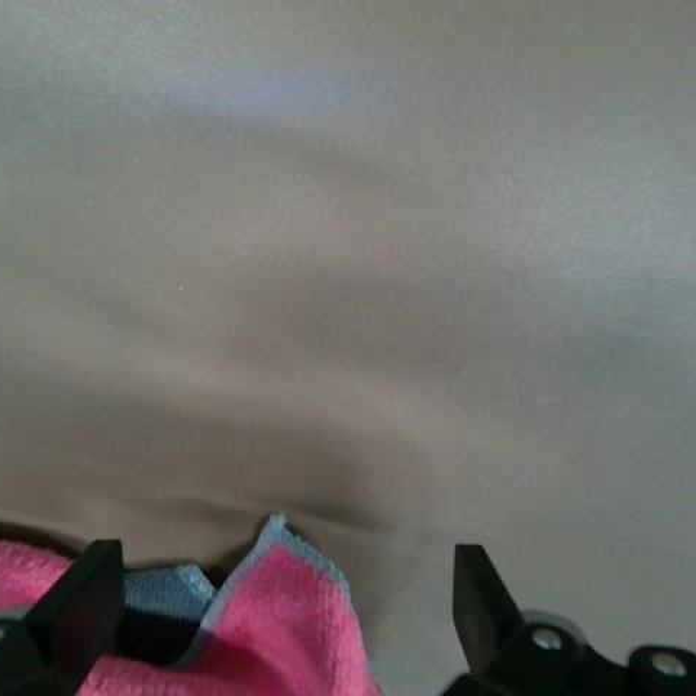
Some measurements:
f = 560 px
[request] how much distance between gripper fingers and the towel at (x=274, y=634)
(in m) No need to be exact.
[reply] About 0.03 m.
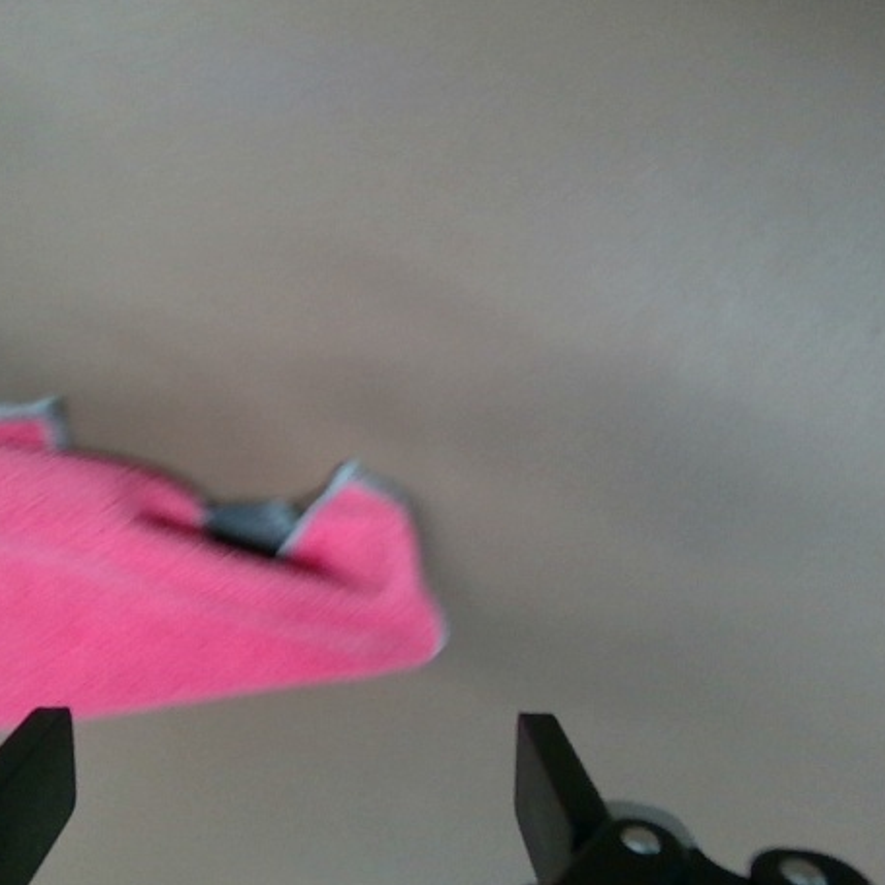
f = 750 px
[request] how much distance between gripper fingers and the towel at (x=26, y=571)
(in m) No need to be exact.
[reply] About 0.18 m.
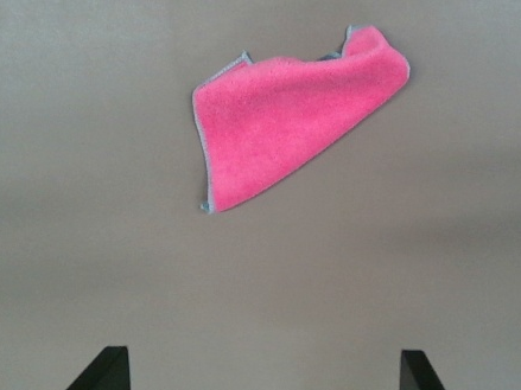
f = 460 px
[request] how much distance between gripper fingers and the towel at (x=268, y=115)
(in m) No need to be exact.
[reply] About 0.38 m.
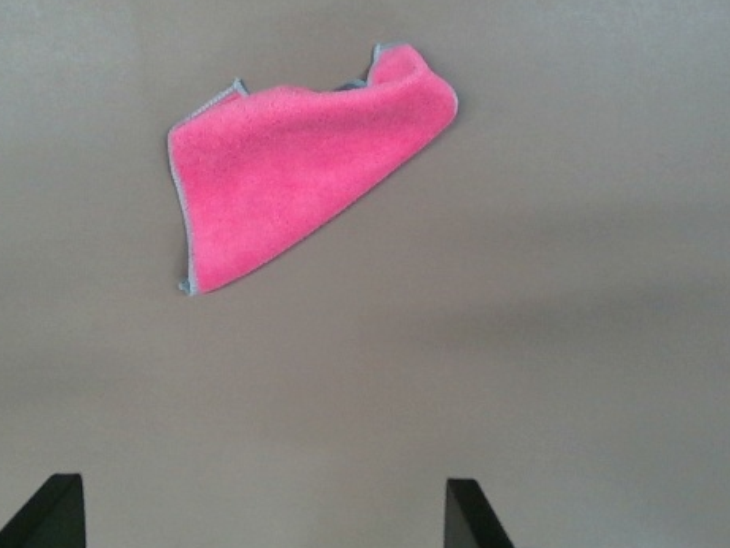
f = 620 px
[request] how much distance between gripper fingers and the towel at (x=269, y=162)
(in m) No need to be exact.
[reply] About 0.38 m.
